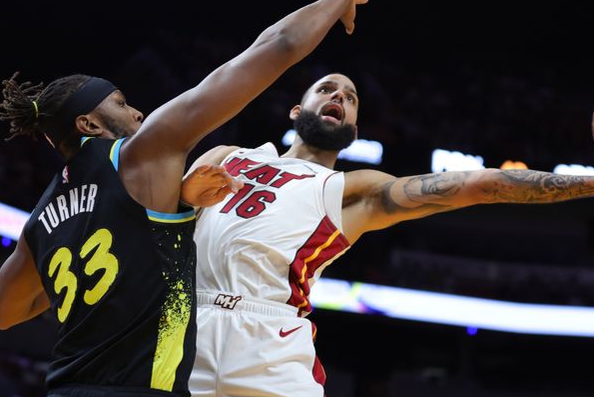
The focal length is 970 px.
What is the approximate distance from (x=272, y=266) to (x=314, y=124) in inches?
32.6

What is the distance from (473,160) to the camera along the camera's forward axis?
57.0 feet

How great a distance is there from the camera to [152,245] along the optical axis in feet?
8.94

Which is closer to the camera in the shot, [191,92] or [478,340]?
[191,92]

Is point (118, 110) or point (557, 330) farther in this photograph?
point (557, 330)

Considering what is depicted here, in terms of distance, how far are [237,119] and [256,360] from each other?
14.9 m

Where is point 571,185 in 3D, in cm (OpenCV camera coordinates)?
(105, -5, 369)

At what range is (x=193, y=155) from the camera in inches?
676

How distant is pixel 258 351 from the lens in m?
3.77

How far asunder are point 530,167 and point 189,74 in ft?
21.8

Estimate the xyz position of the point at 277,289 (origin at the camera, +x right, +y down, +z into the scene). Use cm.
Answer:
(-8, 37, 391)

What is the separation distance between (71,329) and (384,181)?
6.09ft

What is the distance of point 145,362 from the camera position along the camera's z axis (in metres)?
2.68

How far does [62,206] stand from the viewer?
2.87 m

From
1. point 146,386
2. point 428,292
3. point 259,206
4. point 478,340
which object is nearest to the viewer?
point 146,386

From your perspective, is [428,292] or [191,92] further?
[428,292]

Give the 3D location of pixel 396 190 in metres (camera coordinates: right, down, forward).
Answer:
(0.43, -0.03, 4.14)

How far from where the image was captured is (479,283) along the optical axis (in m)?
20.4

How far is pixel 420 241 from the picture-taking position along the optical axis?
2094 centimetres

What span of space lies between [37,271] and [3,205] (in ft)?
38.7

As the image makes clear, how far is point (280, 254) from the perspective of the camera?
3940 mm

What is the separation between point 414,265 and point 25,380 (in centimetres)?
801

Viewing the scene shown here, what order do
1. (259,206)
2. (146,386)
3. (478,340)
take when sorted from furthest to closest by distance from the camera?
(478,340) > (259,206) > (146,386)
